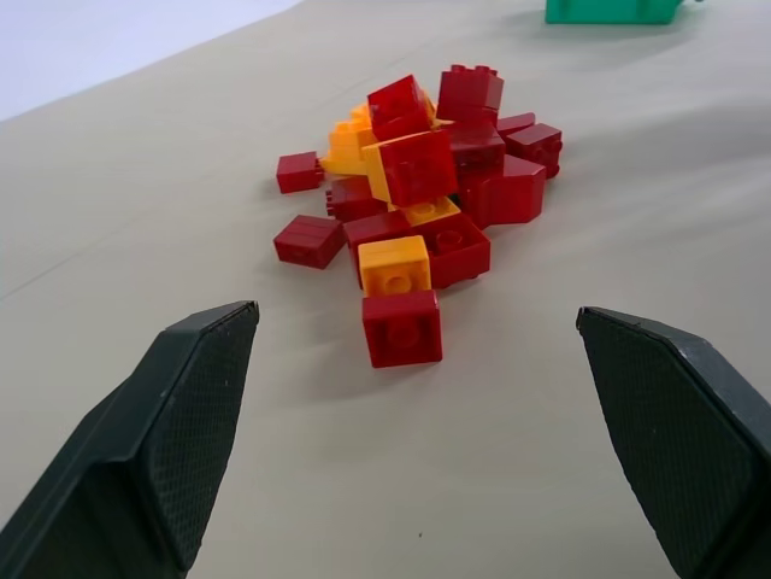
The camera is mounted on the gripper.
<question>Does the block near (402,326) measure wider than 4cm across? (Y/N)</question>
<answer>N.</answer>
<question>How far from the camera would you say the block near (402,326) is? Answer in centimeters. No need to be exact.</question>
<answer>18</answer>
